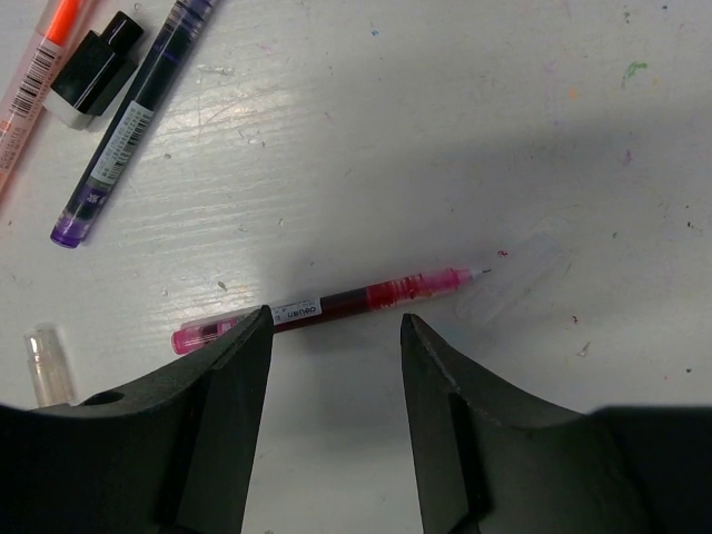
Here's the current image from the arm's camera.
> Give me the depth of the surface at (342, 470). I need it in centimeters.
Estimated at 19.0 centimeters.
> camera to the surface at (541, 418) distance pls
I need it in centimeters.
Close to 6.5 centimeters.
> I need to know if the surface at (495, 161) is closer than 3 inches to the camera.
No
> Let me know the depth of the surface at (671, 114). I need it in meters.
Depth: 0.157 meters.
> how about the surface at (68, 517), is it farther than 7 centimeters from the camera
No
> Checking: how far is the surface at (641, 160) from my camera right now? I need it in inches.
6.3 inches from the camera.
